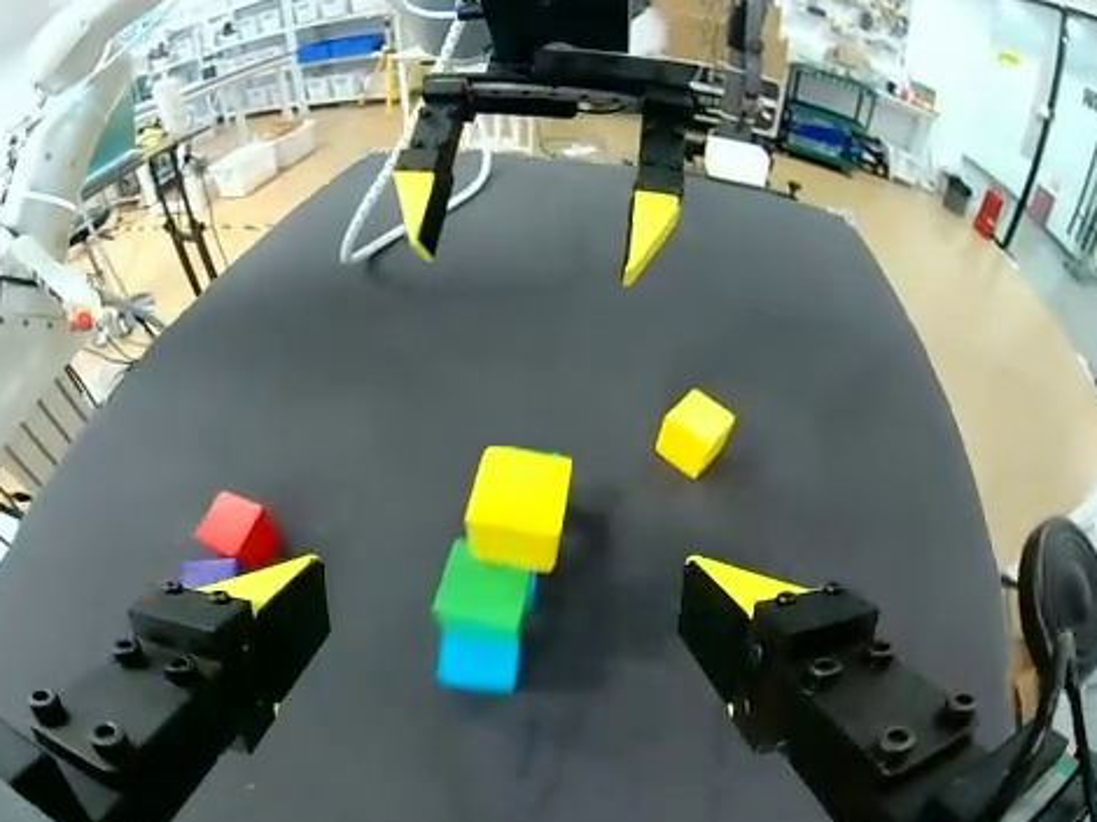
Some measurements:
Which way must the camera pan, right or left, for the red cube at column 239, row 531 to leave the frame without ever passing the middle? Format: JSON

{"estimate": "right"}

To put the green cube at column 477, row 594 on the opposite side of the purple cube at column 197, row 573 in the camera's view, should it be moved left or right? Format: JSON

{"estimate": "left"}

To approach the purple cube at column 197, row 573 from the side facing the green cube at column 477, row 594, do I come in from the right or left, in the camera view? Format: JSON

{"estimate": "right"}

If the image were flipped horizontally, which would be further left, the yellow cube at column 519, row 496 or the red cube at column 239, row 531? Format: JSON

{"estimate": "the yellow cube"}

